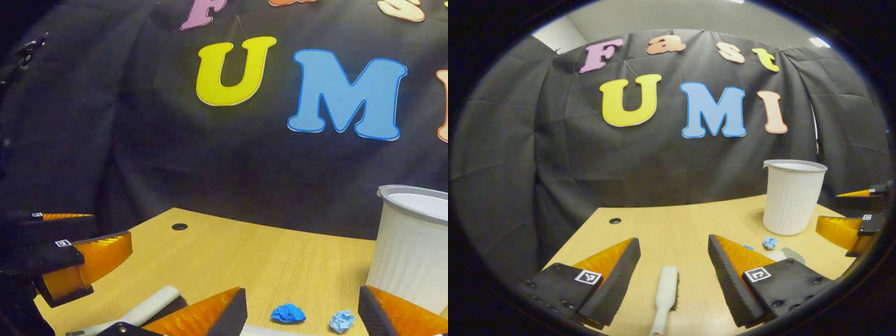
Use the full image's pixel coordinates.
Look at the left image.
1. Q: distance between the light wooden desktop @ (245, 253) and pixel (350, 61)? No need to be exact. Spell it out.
Sixty-five centimetres.
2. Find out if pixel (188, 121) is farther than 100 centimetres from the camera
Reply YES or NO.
NO.
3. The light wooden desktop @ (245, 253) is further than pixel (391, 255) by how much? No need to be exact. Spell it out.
Thirty-one centimetres.
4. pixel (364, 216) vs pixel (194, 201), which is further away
Pixel (194, 201).
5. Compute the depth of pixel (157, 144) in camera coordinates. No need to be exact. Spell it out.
Eighty-five centimetres.
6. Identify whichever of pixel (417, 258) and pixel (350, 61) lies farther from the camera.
Pixel (350, 61).
